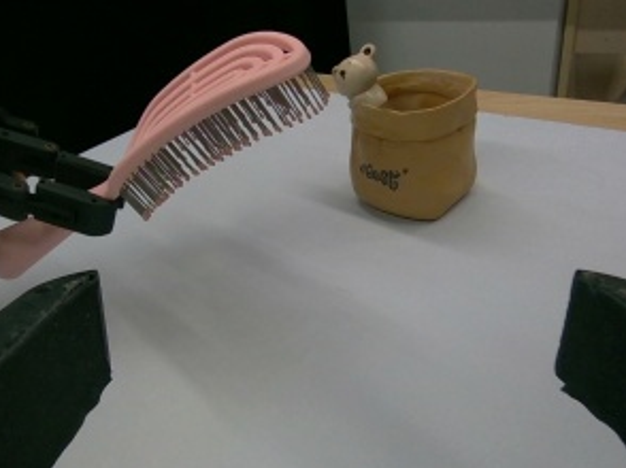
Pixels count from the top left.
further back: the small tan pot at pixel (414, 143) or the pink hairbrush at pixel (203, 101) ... small tan pot
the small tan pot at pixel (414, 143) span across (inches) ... 3
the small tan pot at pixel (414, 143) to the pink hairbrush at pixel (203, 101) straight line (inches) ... 5
